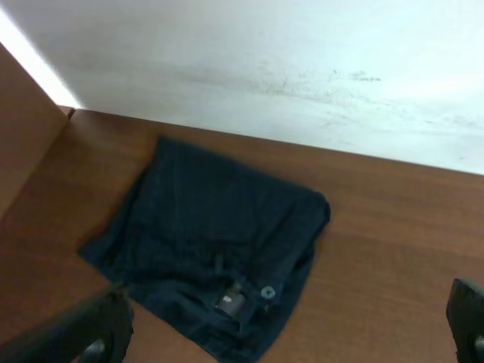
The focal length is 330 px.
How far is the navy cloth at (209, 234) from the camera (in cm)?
49.9
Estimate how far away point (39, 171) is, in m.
0.558
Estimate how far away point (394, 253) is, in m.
0.493
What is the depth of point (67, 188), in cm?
54.3
